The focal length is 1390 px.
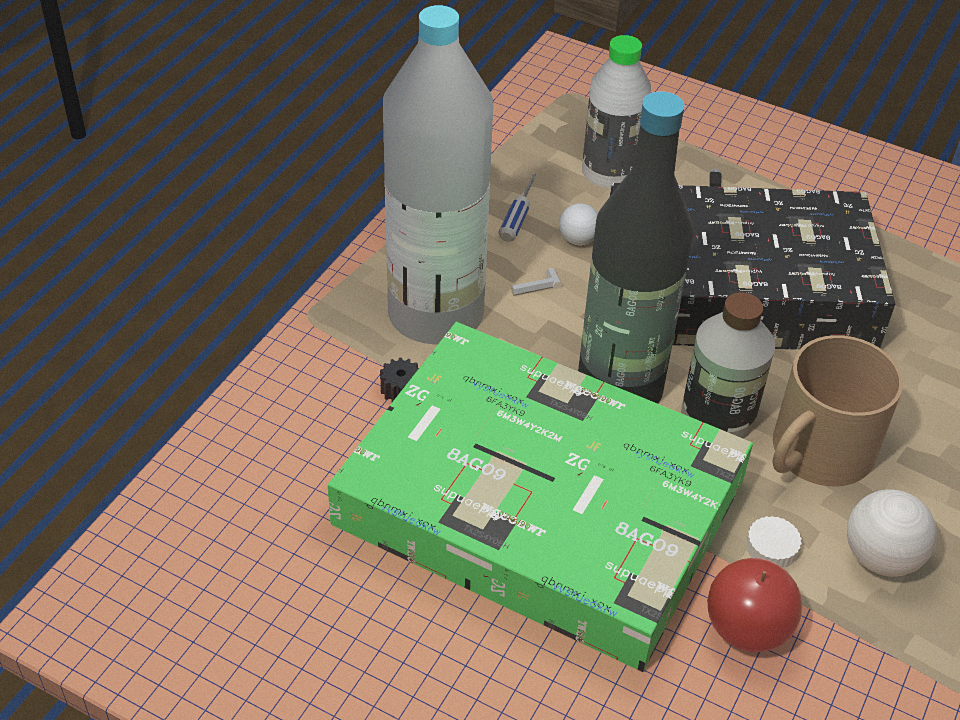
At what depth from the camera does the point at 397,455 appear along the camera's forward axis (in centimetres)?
108.9

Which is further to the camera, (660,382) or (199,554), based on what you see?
(660,382)

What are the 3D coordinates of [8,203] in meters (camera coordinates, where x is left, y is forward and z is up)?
(0.851, 2.513, 0.283)

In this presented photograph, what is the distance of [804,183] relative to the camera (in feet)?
4.643

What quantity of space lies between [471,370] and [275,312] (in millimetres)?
1242

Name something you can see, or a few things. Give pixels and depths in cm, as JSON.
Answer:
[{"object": "cap", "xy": [774, 540], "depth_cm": 109.2}]

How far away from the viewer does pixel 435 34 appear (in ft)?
3.419

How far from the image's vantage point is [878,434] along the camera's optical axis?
1.112 m

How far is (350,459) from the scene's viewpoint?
1085mm

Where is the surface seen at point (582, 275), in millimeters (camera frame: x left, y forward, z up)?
(-97, 1312, 80)

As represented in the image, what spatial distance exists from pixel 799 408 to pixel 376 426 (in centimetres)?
33.8

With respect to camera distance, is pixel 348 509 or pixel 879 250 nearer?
pixel 348 509

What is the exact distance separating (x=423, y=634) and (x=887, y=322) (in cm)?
50.2

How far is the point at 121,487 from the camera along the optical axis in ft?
6.834

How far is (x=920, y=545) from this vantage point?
1045mm

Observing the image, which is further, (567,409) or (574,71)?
(574,71)

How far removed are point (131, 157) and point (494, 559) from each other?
5.908 ft

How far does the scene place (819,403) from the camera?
1090 mm
